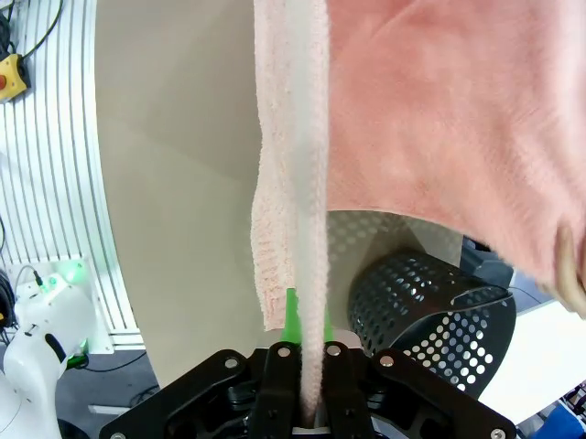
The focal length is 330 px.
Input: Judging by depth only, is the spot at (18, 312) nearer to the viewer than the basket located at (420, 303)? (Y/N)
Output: N.
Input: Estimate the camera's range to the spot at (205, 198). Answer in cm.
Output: 46.6 cm.
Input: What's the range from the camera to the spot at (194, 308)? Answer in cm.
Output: 51.1 cm.
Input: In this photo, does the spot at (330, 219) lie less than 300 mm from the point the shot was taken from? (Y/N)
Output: N.
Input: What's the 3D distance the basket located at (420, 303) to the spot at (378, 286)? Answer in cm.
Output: 10.8 cm.
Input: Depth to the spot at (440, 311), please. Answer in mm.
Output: 329 mm.
